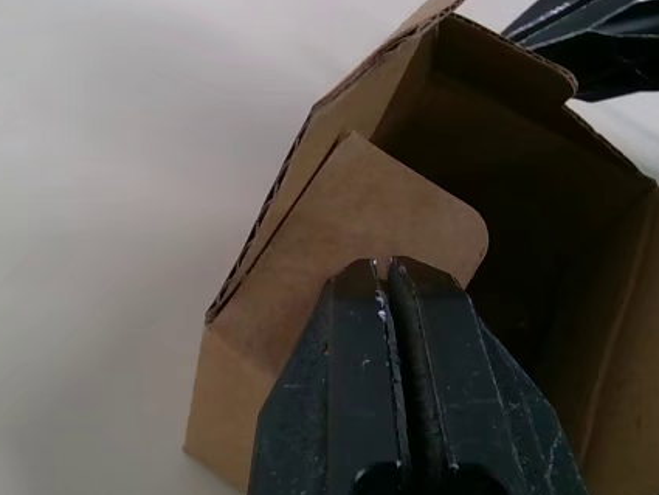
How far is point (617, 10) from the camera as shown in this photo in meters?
0.148

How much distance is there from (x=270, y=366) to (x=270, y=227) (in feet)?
0.079

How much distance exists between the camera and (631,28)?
0.483ft

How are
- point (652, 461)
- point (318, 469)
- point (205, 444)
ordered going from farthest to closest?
point (205, 444) > point (652, 461) > point (318, 469)

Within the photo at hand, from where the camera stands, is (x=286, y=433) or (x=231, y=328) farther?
(x=231, y=328)

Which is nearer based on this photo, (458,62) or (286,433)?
(286,433)

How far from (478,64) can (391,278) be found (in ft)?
0.284

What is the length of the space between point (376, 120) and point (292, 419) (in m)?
0.092

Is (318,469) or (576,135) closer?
(318,469)

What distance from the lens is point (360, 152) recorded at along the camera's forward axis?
122mm

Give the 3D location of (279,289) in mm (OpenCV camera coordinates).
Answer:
(-8, 7, 103)

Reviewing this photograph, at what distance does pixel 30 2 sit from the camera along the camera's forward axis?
0.240 m

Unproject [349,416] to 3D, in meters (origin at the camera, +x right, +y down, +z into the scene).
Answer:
(0.002, 0.017, 0.061)

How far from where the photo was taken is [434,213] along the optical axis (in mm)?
120

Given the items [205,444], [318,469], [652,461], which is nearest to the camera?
[318,469]

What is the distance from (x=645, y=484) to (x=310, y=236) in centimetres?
6.3

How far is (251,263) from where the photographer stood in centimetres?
10.3

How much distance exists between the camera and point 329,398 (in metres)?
0.063

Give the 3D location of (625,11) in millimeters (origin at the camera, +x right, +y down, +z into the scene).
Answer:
(73, -58, 148)

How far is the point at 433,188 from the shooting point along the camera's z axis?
0.124 meters

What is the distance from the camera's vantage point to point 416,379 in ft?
0.218
